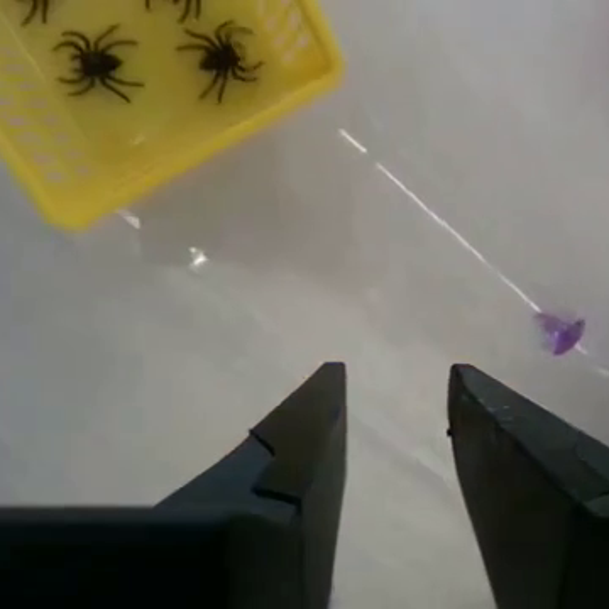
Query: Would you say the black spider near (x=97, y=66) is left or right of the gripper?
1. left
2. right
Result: 1
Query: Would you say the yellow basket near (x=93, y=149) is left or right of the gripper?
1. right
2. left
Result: 2
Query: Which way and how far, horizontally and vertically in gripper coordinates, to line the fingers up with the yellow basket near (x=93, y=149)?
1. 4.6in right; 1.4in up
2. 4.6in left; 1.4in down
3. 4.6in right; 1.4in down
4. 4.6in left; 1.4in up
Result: 4
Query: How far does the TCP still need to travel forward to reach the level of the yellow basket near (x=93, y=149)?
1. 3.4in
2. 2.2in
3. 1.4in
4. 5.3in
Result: 4
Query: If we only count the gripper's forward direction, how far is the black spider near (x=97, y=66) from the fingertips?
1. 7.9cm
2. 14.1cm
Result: 2
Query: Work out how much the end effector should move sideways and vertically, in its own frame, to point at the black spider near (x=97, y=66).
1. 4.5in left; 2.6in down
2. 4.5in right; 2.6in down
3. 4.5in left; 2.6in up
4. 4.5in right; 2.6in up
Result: 3
